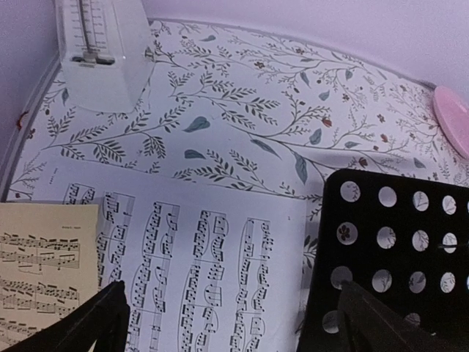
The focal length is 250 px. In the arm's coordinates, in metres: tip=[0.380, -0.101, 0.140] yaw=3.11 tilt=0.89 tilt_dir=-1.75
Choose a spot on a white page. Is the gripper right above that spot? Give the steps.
White page: pixel (198, 272)
Going straight down, the gripper lands at: (206, 288)
Error right in the picture ≈ -0.009 m
Error up in the picture ≈ 0.016 m
Picture right, in the arm's axes = (cos(yaw), sin(yaw)) = (cos(3.11), sin(3.11)) = (-1.000, 0.032)
Picture up, in the arm's axes = (-sin(yaw), cos(yaw)) = (-0.032, -1.000)
Move = error right × picture right + error up × picture up = -0.009 × (-1.000, 0.032) + 0.016 × (-0.032, -1.000) = (0.008, -0.016) m
Target = tip + move = (0.380, -0.101) + (0.008, -0.016) = (0.388, -0.117) m
Length of the move = √(0.008² + (-0.016)²) = 0.018 m
Lined up (within 0.02 m)? 0.018 < 0.02, so yes
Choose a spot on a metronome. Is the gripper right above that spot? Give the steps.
Metronome: pixel (102, 55)
Going straight down, the gripper lands at: (206, 288)
Error right in the picture ≈ -0.126 m
Error up in the picture ≈ 0.208 m
Picture right, in the arm's axes = (cos(yaw), sin(yaw)) = (cos(3.11), sin(3.11)) = (-1.000, 0.032)
Picture up, in the arm's axes = (-sin(yaw), cos(yaw)) = (-0.032, -1.000)
Move = error right × picture right + error up × picture up = -0.126 × (-1.000, 0.032) + 0.208 × (-0.032, -1.000) = (0.119, -0.212) m
Target = tip + move = (0.380, -0.101) + (0.119, -0.212) = (0.499, -0.313) m
Length of the move = √(0.119² + (-0.212)²) = 0.243 m
Lined up (within 0.02 m)? 0.243 ≥ 0.02, so no
